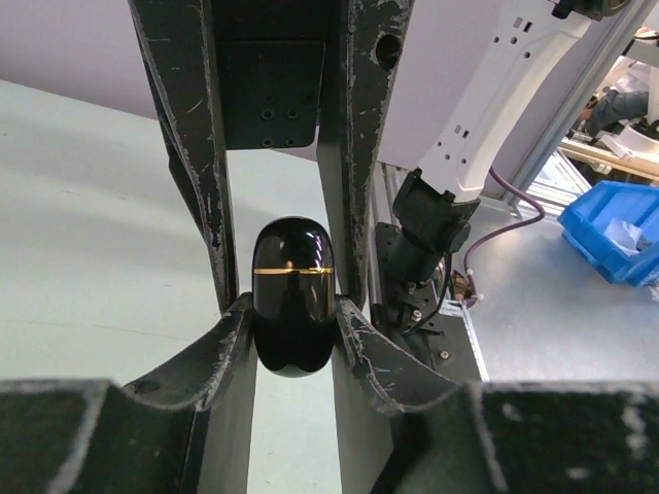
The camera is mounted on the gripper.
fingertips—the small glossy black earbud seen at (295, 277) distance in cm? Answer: 4.1 centimetres
